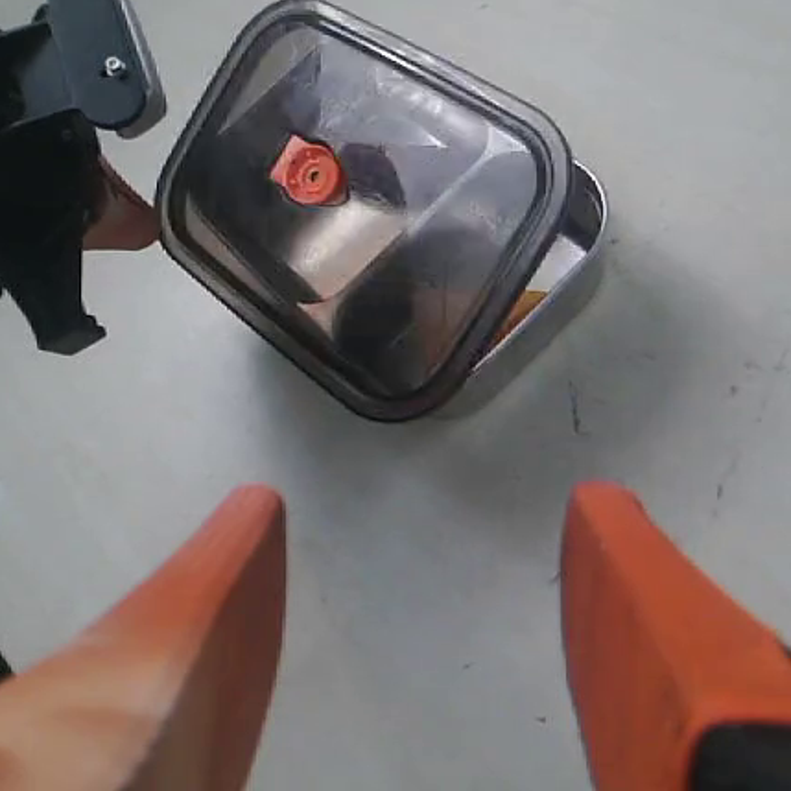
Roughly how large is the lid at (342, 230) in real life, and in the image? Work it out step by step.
Physical size: about 16.7 cm
Edges: (278, 346), (438, 57)
Size in pixels = sqrt((438 - 278)^2 + (346 - 57)^2) = 330 px
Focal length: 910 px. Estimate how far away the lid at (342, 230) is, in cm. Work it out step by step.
Depth = focal length * physical size / size in pixels = 910 * 16.7 / 330 = 46.1 cm
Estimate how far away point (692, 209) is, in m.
0.479
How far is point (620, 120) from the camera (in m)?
0.517
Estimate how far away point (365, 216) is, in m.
0.461
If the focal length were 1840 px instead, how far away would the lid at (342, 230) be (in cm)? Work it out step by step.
Depth = focal length * physical size / size in pixels = 1840 * 16.7 / 330 = 93.1 cm
